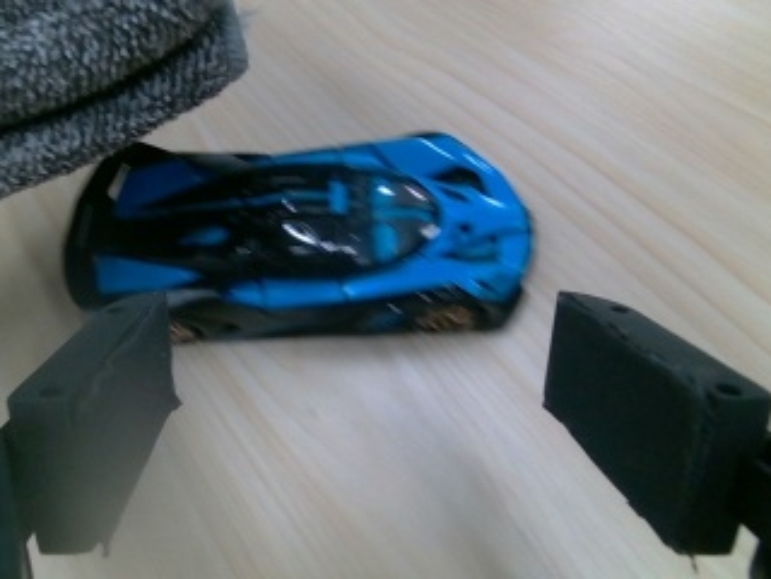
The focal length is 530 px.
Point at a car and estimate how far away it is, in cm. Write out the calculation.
Position in the image: (362, 237)
Opposite edges: (65, 245), (532, 230)
Apparent size = sqrt((532 - 65)^2 + (245 - 230)^2) = 467 px
Actual size ≈ 15.2 cm
Distance = focal length * actual size / apparent size = 530 * 15.2 / 467 = 17.3 cm
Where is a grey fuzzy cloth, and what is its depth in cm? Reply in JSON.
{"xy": [13, 88], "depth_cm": 10.9}
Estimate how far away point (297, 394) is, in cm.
16.8
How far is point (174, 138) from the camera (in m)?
0.232
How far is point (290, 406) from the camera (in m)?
0.167
